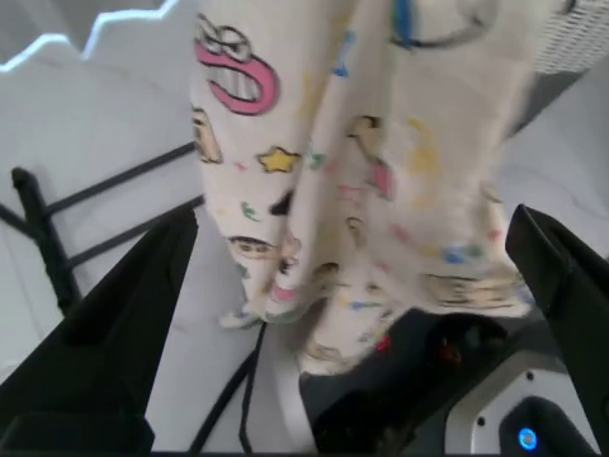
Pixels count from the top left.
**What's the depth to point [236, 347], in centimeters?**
83.2

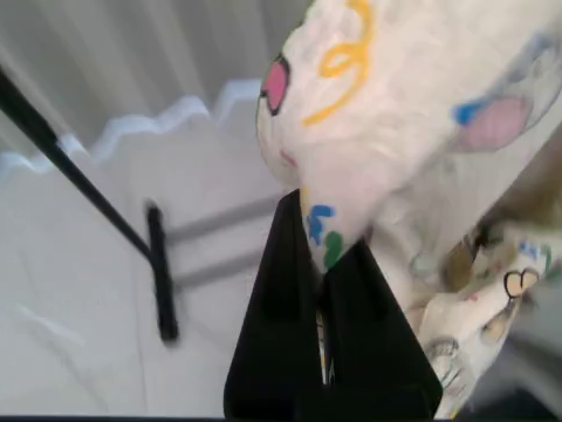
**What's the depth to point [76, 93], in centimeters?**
118.1

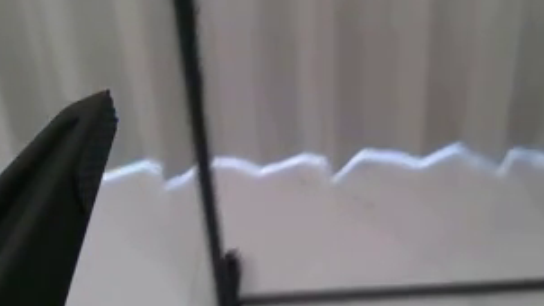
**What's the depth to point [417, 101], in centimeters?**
146.9

